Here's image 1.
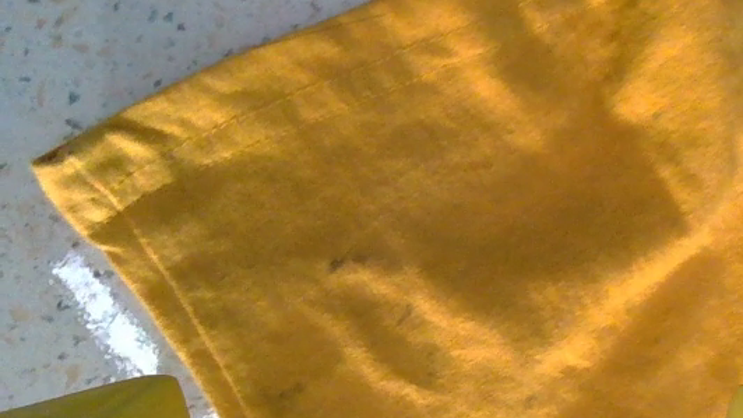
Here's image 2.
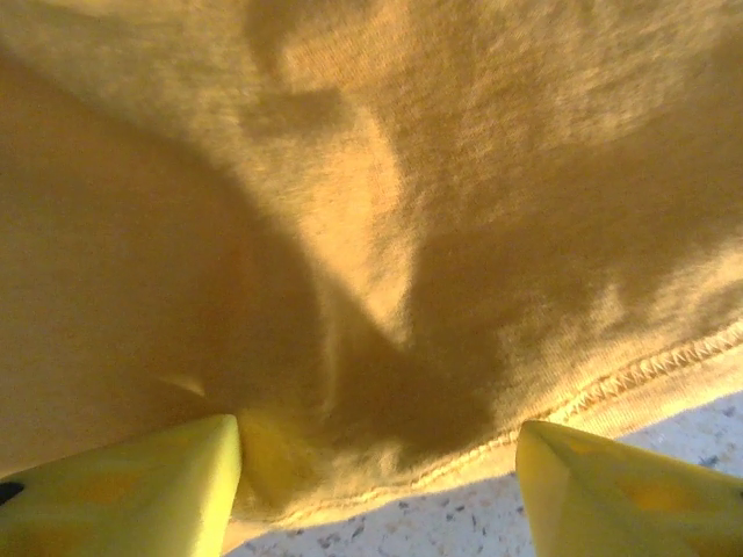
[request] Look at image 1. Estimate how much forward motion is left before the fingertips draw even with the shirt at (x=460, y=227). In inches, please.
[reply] 2.2 inches.
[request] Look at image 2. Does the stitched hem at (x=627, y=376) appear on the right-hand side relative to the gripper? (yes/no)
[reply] Yes.
